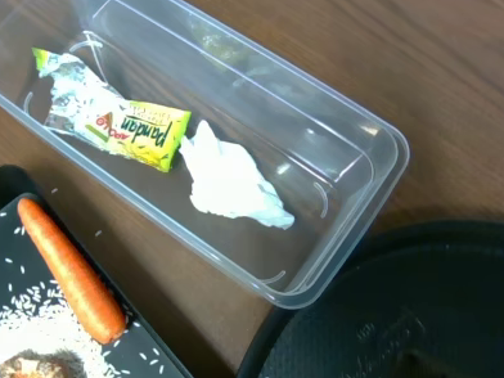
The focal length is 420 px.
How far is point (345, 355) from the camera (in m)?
0.304
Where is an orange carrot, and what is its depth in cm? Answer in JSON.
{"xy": [90, 300], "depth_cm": 30.6}
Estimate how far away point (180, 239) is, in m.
0.340
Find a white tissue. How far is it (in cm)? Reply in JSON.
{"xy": [233, 193], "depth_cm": 31.2}
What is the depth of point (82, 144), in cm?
36.2
